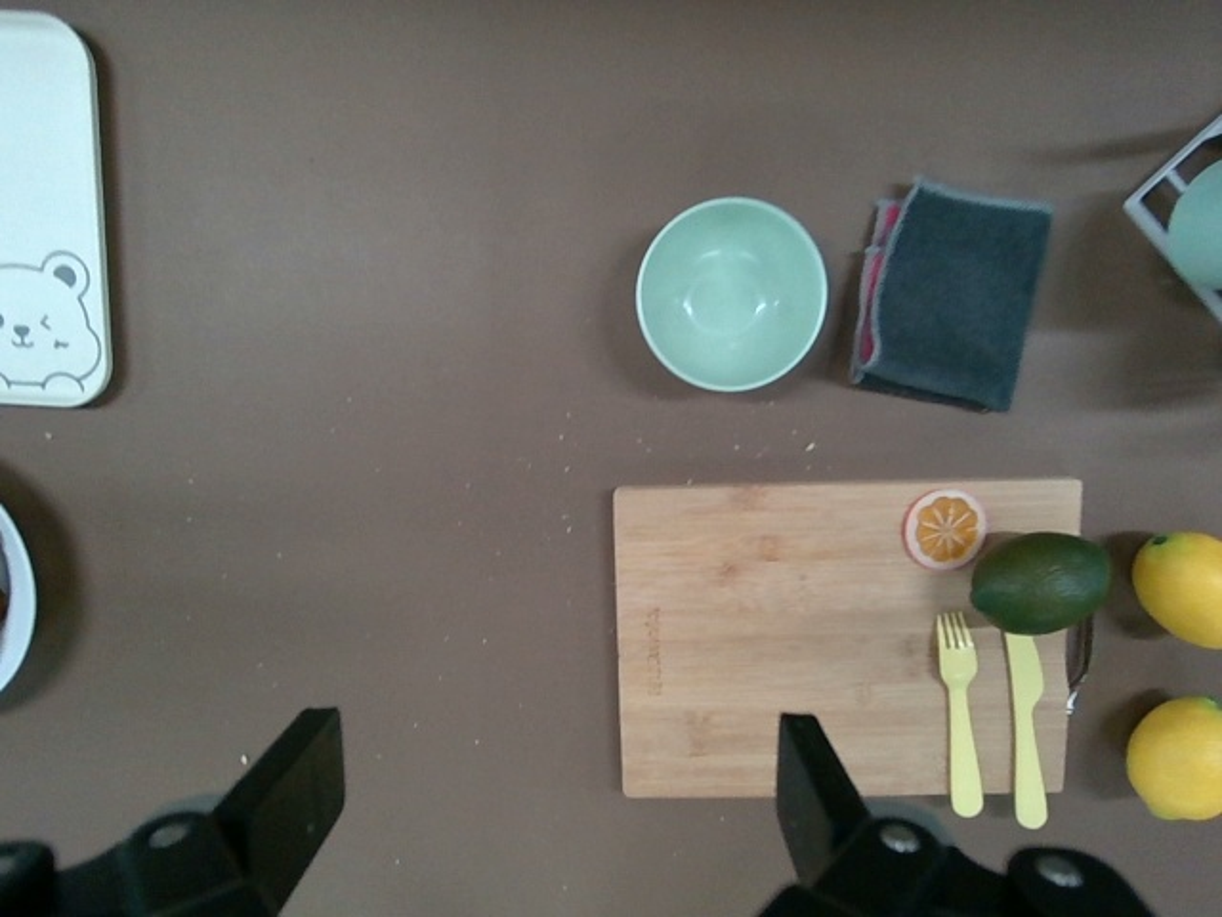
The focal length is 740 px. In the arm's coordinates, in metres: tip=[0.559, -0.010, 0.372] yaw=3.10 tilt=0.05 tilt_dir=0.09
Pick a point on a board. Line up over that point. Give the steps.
Board: at (821, 633)
Going straight down, the gripper lands at: (622, 480)
Offset right in the image ≈ 0.144 m
Offset up in the image ≈ -0.111 m
Image right, in the arm's axes = (cos(yaw), sin(yaw)) = (cos(3.10), sin(3.10)) = (-0.999, 0.042)
Image up, in the arm's axes = (-sin(yaw), cos(yaw)) = (-0.042, -0.999)
Move = offset right × image right + offset up × image up = 0.144 × (-0.999, 0.042) + (-0.111) × (-0.042, -0.999) = (-0.139, 0.117) m
Goal = tip + move = (0.559, -0.010) + (-0.139, 0.117) = (0.420, 0.107) m
Length of the move = √((-0.139)² + 0.117²) = 0.182 m
Already lined up (within 0.02 m)? 0.182 ≥ 0.02, so no
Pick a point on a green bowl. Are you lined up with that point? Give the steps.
Green bowl: at (730, 295)
Going straight down, the gripper lands at: (622, 480)
Offset right in the image ≈ 0.075 m
Offset up in the image ≈ 0.129 m
Image right, in the arm's axes = (cos(yaw), sin(yaw)) = (cos(3.10), sin(3.10)) = (-0.999, 0.042)
Image up, in the arm's axes = (-sin(yaw), cos(yaw)) = (-0.042, -0.999)
Move = offset right × image right + offset up × image up = 0.075 × (-0.999, 0.042) + 0.129 × (-0.042, -0.999) = (-0.080, -0.126) m
Goal = tip + move = (0.559, -0.010) + (-0.080, -0.126) = (0.479, -0.136) m
Length of the move = √((-0.080)² + (-0.126)²) = 0.149 m
Lined up (within 0.02 m)? 0.149 ≥ 0.02, so no
